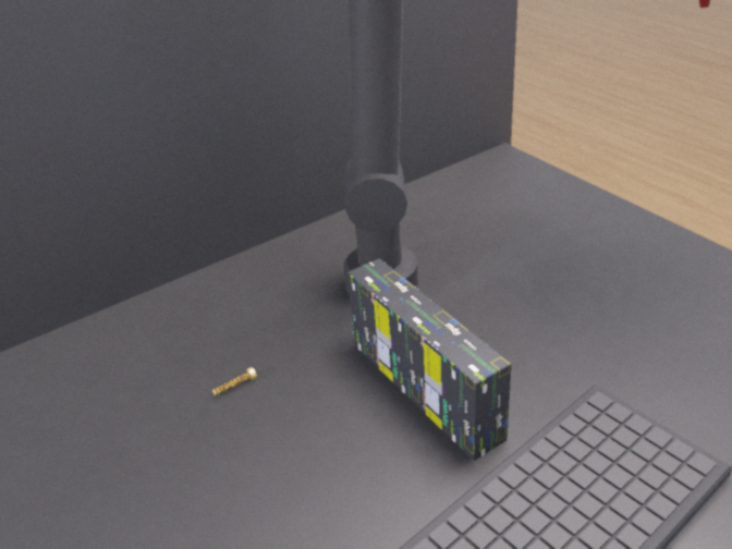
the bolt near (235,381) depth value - 28 inches
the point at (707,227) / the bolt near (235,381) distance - 87 inches
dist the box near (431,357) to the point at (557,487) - 5 inches
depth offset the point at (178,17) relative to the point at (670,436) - 5 inches
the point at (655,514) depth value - 21 inches
